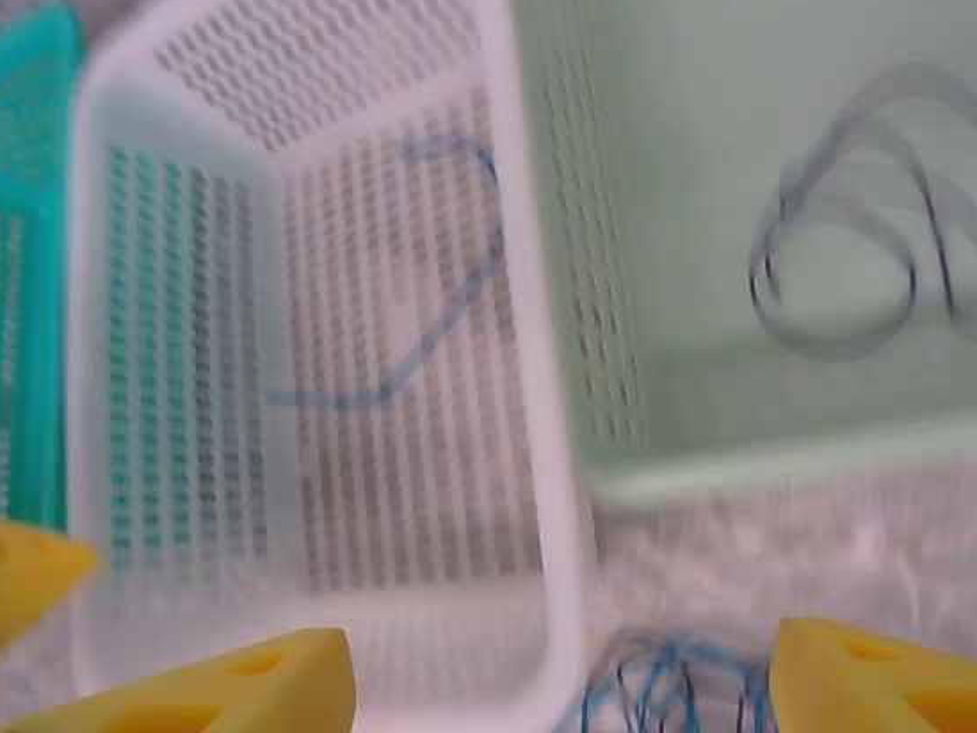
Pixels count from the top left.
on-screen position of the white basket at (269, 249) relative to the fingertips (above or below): above
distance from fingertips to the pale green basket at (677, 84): 12in
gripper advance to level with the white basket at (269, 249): 14in
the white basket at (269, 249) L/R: left
